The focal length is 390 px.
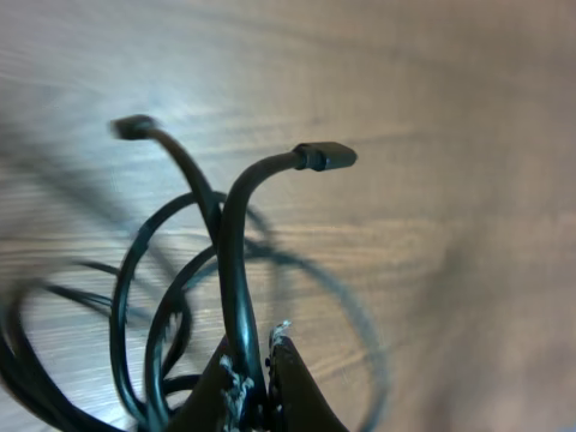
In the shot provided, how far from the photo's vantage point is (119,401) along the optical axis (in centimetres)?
35.2

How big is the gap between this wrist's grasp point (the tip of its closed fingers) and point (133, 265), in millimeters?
286

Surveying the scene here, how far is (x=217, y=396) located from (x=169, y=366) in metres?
0.349

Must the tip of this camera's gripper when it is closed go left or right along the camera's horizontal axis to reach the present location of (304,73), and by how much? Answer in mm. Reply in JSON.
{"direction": "right", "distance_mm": 24}

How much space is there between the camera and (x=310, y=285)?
0.453m

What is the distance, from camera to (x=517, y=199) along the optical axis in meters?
0.649

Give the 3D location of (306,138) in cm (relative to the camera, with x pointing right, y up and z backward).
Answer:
(2.0, 8.6, -43.4)

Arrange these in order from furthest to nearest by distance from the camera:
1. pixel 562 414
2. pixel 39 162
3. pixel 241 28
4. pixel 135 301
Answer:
1. pixel 562 414
2. pixel 241 28
3. pixel 135 301
4. pixel 39 162

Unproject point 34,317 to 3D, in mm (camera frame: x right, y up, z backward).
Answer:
(-213, -85, -312)

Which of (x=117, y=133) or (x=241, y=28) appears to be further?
(x=241, y=28)

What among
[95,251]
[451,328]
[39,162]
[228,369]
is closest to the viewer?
[228,369]

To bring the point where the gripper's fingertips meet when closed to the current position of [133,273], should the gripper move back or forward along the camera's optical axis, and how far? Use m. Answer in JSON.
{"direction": "forward", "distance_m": 0.255}

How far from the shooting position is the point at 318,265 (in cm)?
45.7

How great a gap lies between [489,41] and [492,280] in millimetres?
361

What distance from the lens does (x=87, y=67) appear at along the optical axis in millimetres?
318

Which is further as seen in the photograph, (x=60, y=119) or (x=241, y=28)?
(x=241, y=28)

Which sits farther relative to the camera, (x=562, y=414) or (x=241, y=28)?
(x=562, y=414)

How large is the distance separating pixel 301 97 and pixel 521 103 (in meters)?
0.411

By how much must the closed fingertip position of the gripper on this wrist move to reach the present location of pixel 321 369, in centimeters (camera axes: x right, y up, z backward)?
(4.6, -15.1, -37.7)

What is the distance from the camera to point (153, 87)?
347 mm

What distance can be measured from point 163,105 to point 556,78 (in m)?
0.665

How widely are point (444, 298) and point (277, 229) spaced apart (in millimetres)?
300

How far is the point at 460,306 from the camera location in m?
0.596

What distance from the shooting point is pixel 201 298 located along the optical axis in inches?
15.22

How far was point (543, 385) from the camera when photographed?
2.424 ft

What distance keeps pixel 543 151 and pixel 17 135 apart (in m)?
0.747

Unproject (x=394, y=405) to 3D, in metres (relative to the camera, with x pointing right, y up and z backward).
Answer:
(0.145, -0.260, -0.542)
